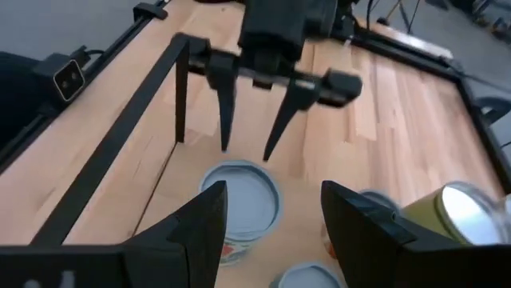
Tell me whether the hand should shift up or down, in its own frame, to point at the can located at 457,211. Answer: down
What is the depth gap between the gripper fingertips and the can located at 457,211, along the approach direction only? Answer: 0.090m
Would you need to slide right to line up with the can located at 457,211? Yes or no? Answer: yes
